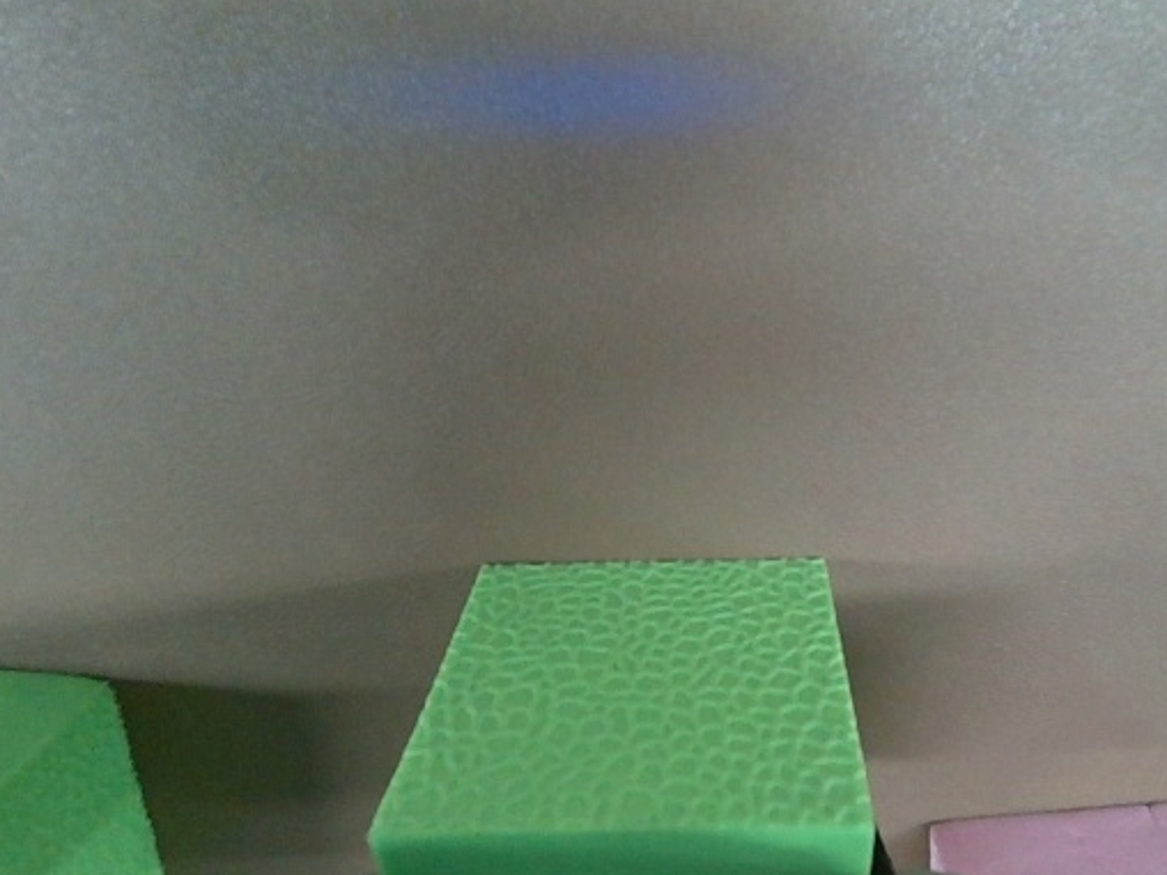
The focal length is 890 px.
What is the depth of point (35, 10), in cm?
11.8
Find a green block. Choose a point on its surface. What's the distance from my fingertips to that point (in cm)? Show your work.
Where the fingertips would meet: pixel (656, 814), depth ≈ 16.4 cm
Green block: pixel (625, 821), depth ≈ 10.7 cm
Ahead = object depth − fingertip depth = 10.7 − 16.4 = -5.7 cm
Right of the fingertips ≈ 0.0 cm
Down from the fingertips ≈ -2.0 cm
Straight-line distance = √(ahead² + right² + down²) = √((-5.7)² + 0.0² + (-2.0)²) = 6.0 cm
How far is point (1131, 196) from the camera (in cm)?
12.7
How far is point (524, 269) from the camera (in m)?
0.133
